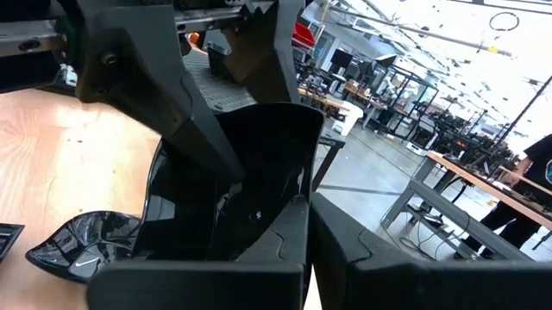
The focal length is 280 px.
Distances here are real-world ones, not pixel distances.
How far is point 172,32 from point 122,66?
0.090 feet

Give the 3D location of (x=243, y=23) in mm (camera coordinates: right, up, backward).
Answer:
(-20, 79, -164)

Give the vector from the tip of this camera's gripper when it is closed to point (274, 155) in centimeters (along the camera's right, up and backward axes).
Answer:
(-1.2, 1.9, -2.2)

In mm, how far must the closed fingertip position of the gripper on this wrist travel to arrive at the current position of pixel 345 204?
2758

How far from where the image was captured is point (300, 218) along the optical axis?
81 mm

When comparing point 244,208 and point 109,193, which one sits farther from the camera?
point 109,193

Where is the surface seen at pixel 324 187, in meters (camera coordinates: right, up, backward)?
(0.489, -0.319, -2.889)

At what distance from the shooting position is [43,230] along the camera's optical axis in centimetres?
25.5

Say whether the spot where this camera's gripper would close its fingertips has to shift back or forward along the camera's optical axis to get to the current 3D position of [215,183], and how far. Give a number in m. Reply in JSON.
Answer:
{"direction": "forward", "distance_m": 0.031}

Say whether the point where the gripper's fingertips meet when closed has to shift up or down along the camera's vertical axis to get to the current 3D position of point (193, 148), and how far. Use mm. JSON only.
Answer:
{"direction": "up", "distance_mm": 22}

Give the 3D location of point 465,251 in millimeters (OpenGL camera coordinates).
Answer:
(1588, -800, -2338)

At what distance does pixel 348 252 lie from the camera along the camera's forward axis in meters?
0.06

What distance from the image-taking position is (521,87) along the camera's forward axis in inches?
157.90

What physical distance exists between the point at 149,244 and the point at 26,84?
0.09m

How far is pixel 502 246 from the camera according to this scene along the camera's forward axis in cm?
191.7

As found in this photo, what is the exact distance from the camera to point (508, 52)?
13.034ft

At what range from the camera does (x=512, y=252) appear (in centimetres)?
185.7

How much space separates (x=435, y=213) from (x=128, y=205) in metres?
2.92

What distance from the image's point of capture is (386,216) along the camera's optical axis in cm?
270.0

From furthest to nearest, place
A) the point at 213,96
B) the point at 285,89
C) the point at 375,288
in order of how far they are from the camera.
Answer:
the point at 213,96, the point at 285,89, the point at 375,288

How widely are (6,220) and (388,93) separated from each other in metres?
5.42

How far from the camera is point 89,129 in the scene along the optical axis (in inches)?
16.84

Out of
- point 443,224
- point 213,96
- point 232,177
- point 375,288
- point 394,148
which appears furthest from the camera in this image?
point 394,148

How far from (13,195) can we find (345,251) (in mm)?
346

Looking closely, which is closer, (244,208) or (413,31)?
(244,208)

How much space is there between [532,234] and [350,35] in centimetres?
398.3
